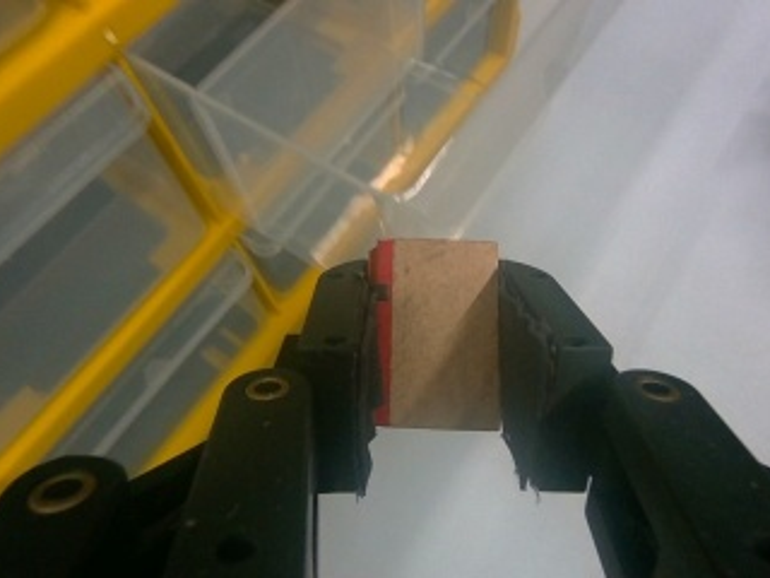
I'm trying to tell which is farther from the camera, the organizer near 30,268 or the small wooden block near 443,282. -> organizer
